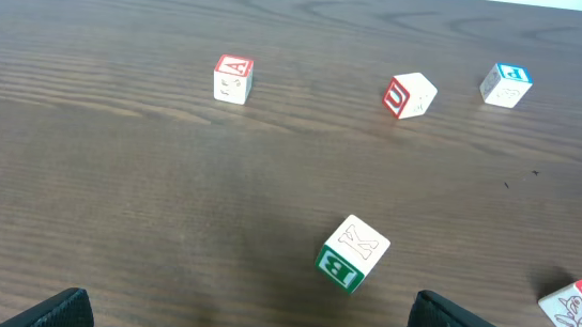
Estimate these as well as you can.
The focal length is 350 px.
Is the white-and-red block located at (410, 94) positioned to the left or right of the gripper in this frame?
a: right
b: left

a

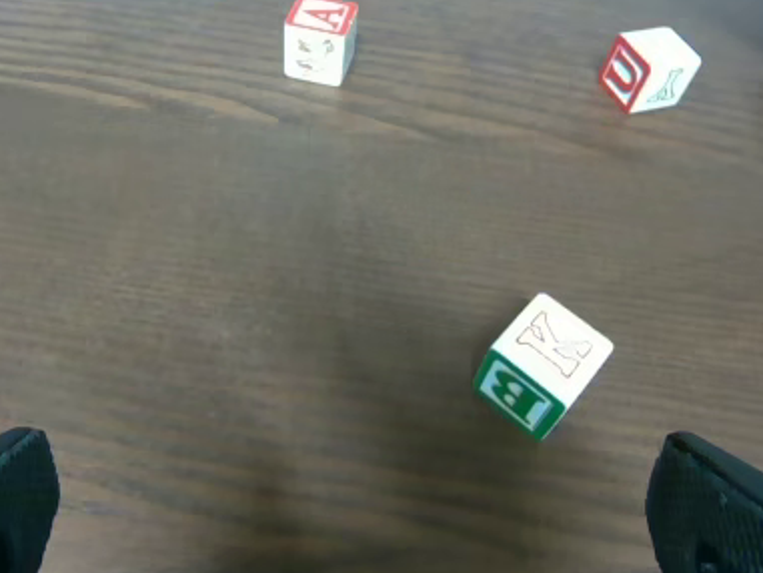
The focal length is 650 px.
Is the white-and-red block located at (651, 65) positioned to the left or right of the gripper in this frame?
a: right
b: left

a

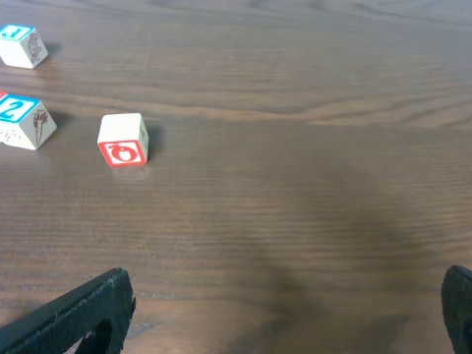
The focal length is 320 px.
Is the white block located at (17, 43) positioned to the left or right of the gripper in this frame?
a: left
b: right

a

